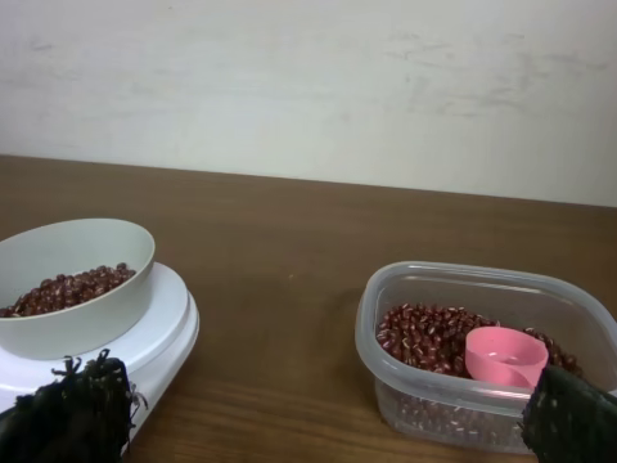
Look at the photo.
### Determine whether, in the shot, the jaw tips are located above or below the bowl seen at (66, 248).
The jaw tips appear below the bowl seen at (66, 248) in the shot.

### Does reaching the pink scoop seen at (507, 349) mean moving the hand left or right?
It's right for the pink scoop seen at (507, 349).

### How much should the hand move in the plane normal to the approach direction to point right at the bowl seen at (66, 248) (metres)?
The sideways and vertical offset from the gripper's axis to the bowl seen at (66, 248) is 0.217 m to the left and 0.079 m down.

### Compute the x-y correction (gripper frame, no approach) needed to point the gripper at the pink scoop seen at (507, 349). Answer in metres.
Move 0.107 m to the right and 0.105 m down.

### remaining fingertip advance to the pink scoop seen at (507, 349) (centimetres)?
About 13.6 cm, forward only.

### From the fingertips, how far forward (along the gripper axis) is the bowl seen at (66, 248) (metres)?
Still 0.222 m.

